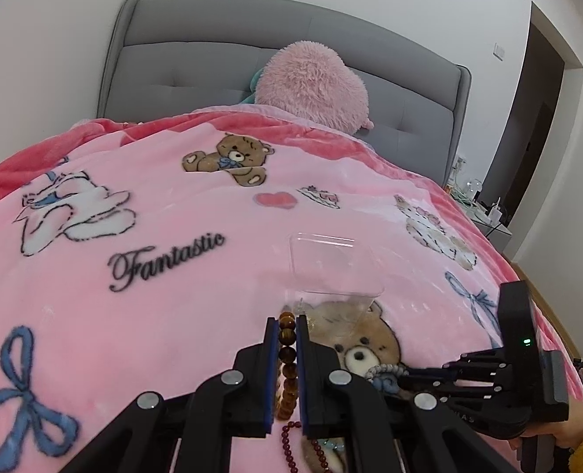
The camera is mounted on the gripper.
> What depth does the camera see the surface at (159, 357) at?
About 8.0 inches
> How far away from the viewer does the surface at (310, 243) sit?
About 15.7 inches
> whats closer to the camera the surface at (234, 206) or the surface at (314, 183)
The surface at (234, 206)
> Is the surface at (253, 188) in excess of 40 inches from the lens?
No
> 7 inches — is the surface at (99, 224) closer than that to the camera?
No
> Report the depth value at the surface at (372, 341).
About 10.9 inches
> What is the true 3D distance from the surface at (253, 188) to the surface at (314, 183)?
About 6.6 inches
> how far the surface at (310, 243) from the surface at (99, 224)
About 11.9 inches
